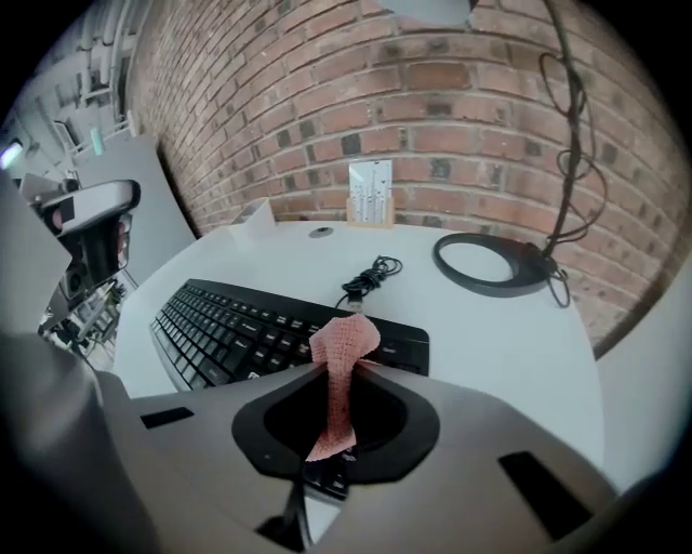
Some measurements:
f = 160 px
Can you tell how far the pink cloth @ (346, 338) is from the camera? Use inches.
It's about 4.0 in away.
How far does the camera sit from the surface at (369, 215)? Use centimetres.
It's 34.4 cm away.
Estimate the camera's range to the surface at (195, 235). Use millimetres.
Around 1034 mm.
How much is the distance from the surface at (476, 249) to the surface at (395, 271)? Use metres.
It's about 0.160 m.
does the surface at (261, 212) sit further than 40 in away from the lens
no
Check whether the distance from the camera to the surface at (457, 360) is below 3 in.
no
